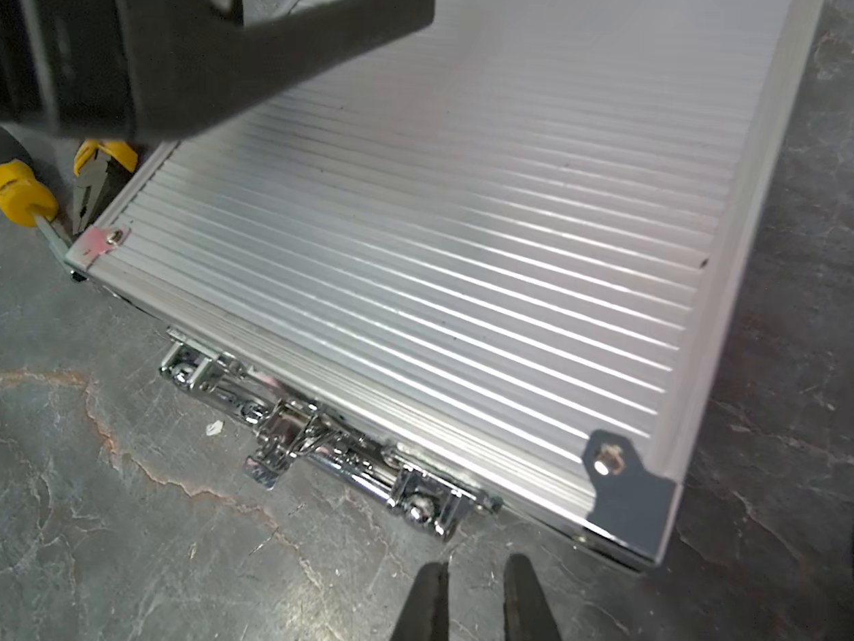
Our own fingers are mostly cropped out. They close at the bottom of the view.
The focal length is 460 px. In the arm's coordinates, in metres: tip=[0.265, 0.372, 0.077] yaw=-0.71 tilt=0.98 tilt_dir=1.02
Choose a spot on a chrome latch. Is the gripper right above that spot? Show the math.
Chrome latch: at (297, 426)
Where the gripper would land: (513, 601)
Offset right in the picture ~ -0.072 m
Offset up in the picture ~ 0.050 m
Picture right, in the arm's axes = (cos(yaw), sin(yaw)) = (cos(-0.71), sin(-0.71)) = (0.758, -0.652)
Picture up, in the arm's axes = (-sin(yaw), cos(yaw)) = (0.652, 0.758)
Move = offset right * picture right + offset up * picture up = -0.072 * (0.758, -0.652) + 0.050 * (0.652, 0.758) = (-0.022, 0.085) m
New position = tip + move = (0.265, 0.372) + (-0.022, 0.085) = (0.243, 0.457) m
Distance to move = sqrt((-0.022)**2 + 0.085**2) = 0.088 m
Lined up (within 0.02 m)? 0.088 >= 0.02, so no
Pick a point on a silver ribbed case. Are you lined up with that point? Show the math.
Silver ribbed case: at (451, 245)
Where the gripper would land: (513, 601)
Offset right in the picture ~ -0.005 m
Offset up in the picture ~ 0.083 m
Picture right, in the arm's axes = (cos(yaw), sin(yaw)) = (cos(-0.71), sin(-0.71)) = (0.758, -0.652)
Picture up, in the arm's axes = (-sin(yaw), cos(yaw)) = (0.652, 0.758)
Move = offset right * picture right + offset up * picture up = -0.005 * (0.758, -0.652) + 0.083 * (0.652, 0.758) = (0.050, 0.066) m
New position = tip + move = (0.265, 0.372) + (0.050, 0.066) = (0.315, 0.438) m
Distance to move = sqrt(0.050**2 + 0.066**2) = 0.083 m
Lined up (within 0.02 m)? 0.083 >= 0.02, so no
